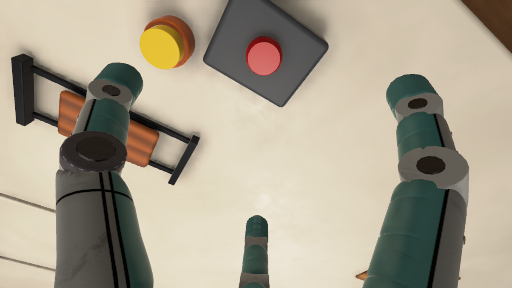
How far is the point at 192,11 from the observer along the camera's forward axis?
0.338 meters

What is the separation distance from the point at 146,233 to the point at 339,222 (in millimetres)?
607

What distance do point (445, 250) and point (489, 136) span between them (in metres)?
0.588

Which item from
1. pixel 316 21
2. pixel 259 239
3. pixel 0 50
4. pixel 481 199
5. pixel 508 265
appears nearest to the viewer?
pixel 259 239

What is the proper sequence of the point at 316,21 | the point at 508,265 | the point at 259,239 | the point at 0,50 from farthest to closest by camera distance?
the point at 508,265
the point at 0,50
the point at 316,21
the point at 259,239

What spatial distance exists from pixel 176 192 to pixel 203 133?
0.219m

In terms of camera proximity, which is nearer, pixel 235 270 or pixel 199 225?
pixel 199 225

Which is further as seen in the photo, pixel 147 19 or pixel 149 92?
pixel 149 92

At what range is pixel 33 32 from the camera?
1.201 ft

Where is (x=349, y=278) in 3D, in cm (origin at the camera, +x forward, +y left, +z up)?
(86.5, -36.1, -51.9)

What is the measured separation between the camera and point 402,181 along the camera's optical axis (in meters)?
0.062

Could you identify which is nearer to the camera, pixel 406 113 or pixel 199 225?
pixel 406 113

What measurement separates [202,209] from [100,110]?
1.998ft

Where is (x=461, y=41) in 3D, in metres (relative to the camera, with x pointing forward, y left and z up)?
(0.346, -0.317, 0.158)

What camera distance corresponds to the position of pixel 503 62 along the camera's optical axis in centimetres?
36.2

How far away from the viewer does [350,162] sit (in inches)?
19.93

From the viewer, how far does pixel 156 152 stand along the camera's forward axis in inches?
20.22

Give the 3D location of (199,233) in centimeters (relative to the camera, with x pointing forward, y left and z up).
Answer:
(71.6, 18.0, -28.6)

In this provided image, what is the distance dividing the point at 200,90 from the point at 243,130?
0.381 feet

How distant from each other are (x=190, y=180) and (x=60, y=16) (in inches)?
15.30

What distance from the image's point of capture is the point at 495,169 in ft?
1.640

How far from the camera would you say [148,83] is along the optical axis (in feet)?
1.350

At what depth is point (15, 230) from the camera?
75.6cm
